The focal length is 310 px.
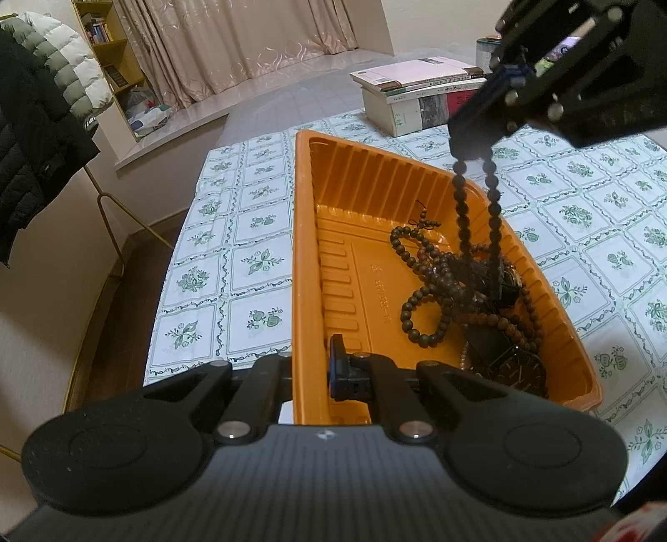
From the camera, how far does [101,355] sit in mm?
1038

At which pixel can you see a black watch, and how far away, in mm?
(517, 369), 167 mm

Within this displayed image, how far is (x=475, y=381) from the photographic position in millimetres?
77

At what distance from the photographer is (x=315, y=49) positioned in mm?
1695

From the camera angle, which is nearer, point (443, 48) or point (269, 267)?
point (269, 267)

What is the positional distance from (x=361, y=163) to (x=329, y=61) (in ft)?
5.09

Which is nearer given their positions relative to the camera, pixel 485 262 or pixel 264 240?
pixel 485 262

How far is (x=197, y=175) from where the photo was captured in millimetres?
1408

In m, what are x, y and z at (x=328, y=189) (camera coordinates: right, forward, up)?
(0.002, 0.278, 0.068)

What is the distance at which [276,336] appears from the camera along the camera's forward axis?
290 mm

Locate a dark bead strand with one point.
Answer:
[460,209]

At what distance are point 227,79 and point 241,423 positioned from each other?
215.2cm

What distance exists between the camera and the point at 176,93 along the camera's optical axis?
165.8cm

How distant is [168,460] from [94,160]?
5.263ft

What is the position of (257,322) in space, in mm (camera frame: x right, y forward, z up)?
(-69, 307, -59)

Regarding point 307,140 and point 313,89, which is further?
point 313,89

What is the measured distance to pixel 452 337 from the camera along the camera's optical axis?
215 mm

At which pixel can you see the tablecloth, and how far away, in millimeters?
(250, 259), 376 millimeters

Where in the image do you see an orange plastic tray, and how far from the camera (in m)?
(358, 184), 0.280 m

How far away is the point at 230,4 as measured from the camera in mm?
1367

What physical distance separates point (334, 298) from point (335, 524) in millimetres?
178
